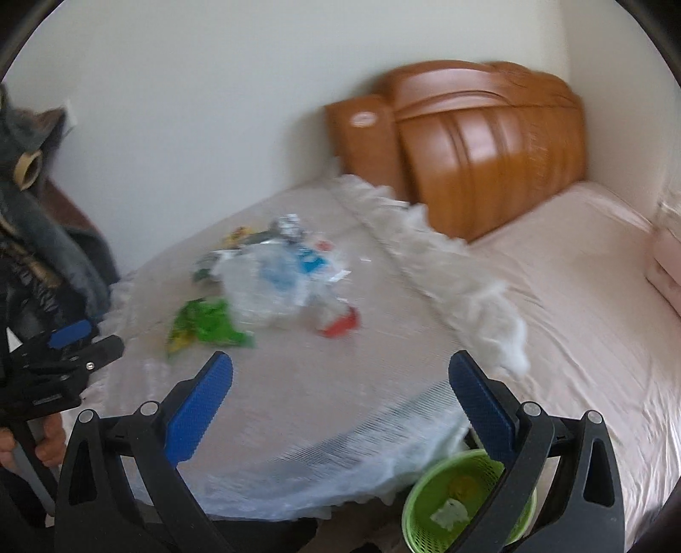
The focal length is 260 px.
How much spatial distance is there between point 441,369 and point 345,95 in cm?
65.6

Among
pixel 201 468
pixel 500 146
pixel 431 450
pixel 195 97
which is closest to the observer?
pixel 201 468

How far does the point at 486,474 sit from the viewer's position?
43.4cm

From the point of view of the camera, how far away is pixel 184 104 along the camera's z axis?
43.0 cm

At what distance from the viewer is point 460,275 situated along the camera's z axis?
31.6cm

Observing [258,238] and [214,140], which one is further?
[214,140]

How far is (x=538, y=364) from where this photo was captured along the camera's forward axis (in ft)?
1.556

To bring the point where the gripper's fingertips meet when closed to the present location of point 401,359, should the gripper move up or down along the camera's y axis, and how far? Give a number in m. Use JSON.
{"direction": "down", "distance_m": 0.049}

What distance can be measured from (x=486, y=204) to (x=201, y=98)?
856 millimetres

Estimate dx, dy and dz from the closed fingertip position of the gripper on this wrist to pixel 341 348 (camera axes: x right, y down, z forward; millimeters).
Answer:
(1, 43, 169)

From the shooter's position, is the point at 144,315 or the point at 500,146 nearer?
the point at 144,315

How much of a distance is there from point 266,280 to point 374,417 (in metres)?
0.194

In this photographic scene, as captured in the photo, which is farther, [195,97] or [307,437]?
[195,97]

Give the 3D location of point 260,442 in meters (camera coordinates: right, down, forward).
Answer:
(-0.085, 0.173, 0.233)

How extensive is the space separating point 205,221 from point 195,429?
26.36 inches

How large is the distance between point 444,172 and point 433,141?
0.087 metres

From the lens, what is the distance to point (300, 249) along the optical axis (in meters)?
0.379

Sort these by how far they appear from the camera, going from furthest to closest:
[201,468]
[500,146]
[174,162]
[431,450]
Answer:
[500,146] → [174,162] → [431,450] → [201,468]

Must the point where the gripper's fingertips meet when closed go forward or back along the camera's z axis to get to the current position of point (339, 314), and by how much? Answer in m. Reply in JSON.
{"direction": "forward", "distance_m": 0.165}

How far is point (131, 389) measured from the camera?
30.9cm

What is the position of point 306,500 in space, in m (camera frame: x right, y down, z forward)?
(-0.060, 0.404, 0.352)

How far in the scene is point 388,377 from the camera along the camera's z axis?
0.260 m

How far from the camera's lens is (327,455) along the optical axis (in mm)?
226

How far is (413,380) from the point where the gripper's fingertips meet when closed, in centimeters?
15.8

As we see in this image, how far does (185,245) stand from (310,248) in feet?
1.398

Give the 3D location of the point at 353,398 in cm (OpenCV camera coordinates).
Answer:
(1.5, 12.2, 25.2)

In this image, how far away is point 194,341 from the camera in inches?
14.00
